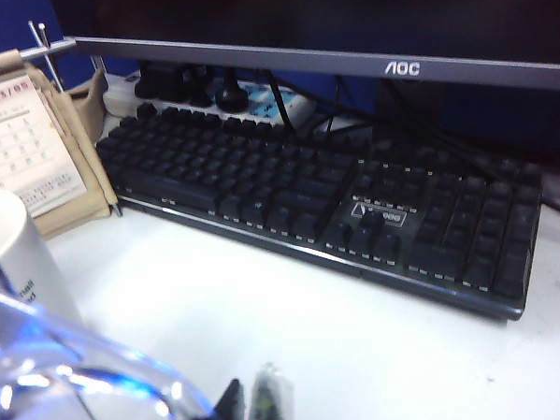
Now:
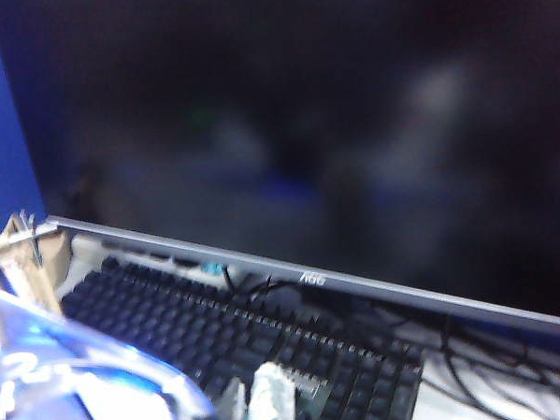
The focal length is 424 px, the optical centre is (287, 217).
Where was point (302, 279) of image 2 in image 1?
[388, 70]
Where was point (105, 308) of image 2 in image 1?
[144, 150]
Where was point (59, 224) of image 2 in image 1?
[78, 40]
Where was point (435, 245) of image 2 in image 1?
out of view
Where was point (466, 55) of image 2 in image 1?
out of view
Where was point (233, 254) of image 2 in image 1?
[292, 51]
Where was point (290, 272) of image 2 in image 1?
[370, 64]
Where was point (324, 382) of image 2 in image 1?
[414, 209]
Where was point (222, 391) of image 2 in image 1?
[289, 221]
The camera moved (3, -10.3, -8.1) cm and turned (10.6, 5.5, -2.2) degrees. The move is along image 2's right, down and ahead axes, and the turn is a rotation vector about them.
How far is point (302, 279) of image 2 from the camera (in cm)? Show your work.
Match in image 1: (388, 70)
Lens distortion: small
With the camera's turn undone = (388, 70) rotated by (-10.6, -5.5, 2.2) degrees = (346, 158)
Shift in y = 158 − 279 = -121 px
Pixels from centre = 158 − 217 = -59 px
Depth = (focal length × move down − pixels from centre × move ahead) / shift = (424 × (-10.3) − (-59) × (-8.1)) / (-121) = (-4367.2 − 477.9) / (-121) = -4845.1 / (-121) = 40.0 cm
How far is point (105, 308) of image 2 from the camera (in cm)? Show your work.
Match in image 1: (144, 150)
Lens distortion: small
With the camera's turn undone = (144, 150) rotated by (-10.6, -5.5, 2.2) degrees = (100, 222)
Shift in y = 222 − 308 = -86 px
Pixels from centre = 222 − 217 = 5 px
Depth = (focal length × move down − pixels from centre × move ahead) / shift = (424 × (-10.3) − 5 × (-8.1)) / (-86) = (-4367.2 − (-40.5)) / (-86) = -4326.7 / (-86) = 50.3 cm
